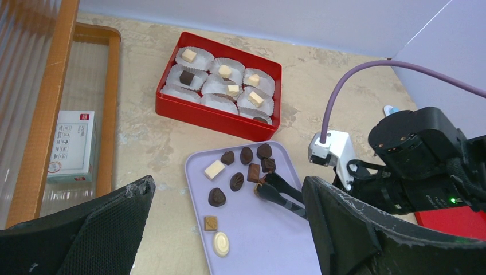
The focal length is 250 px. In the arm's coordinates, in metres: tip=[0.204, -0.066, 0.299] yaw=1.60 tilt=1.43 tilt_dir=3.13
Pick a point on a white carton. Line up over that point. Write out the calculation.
White carton: at (71, 146)
Going straight down, the gripper lands at: (185, 256)
Offset right in the image ~ -0.189 m
Offset up in the image ~ 0.130 m
Image right, in the arm's axes = (cos(yaw), sin(yaw)) = (cos(1.60), sin(1.60)) = (-0.029, 1.000)
Image up, in the arm's axes = (-sin(yaw), cos(yaw)) = (-1.000, -0.029)
Move = offset right * image right + offset up * image up = -0.189 * (-0.029, 1.000) + 0.130 * (-1.000, -0.029) = (-0.125, -0.193) m
Target = tip + move = (0.204, -0.066) + (-0.125, -0.193) = (0.079, -0.259) m
Distance to move = sqrt((-0.125)**2 + (-0.193)**2) = 0.230 m
Already lined up (within 0.02 m)? 0.230 >= 0.02, so no
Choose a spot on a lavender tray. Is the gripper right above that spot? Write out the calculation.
Lavender tray: at (269, 240)
Going straight down, the gripper lands at: (185, 256)
Offset right in the image ~ 0.139 m
Offset up in the image ~ 0.032 m
Image right, in the arm's axes = (cos(yaw), sin(yaw)) = (cos(1.60), sin(1.60)) = (-0.029, 1.000)
Image up, in the arm's axes = (-sin(yaw), cos(yaw)) = (-1.000, -0.029)
Move = offset right * image right + offset up * image up = 0.139 * (-0.029, 1.000) + 0.032 * (-1.000, -0.029) = (-0.036, 0.138) m
Target = tip + move = (0.204, -0.066) + (-0.036, 0.138) = (0.168, 0.072) m
Distance to move = sqrt((-0.036)**2 + 0.138**2) = 0.143 m
Lined up (within 0.02 m)? 0.143 >= 0.02, so no
